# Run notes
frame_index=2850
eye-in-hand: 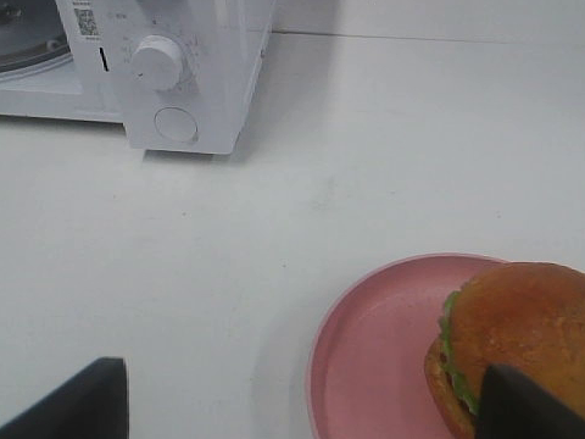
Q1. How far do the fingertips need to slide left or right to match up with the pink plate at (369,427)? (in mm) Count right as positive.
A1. 41

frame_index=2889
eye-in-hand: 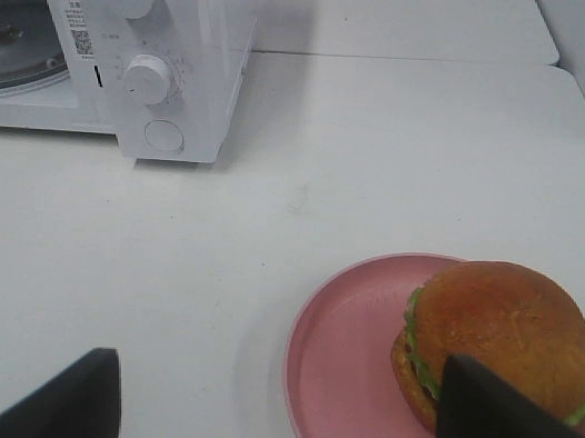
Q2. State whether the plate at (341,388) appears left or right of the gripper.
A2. right

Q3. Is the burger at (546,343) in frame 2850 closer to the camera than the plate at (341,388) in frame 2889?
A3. Yep

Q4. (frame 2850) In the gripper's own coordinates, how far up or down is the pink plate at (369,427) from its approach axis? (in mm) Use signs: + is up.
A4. -158

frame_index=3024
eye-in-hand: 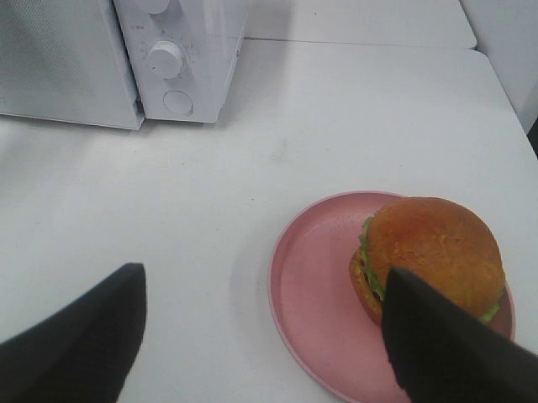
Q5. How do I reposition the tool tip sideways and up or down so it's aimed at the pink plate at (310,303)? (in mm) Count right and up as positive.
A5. [40, -154]

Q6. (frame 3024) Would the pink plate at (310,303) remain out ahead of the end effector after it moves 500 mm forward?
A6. Nope

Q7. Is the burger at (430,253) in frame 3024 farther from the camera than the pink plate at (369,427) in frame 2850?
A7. Nope

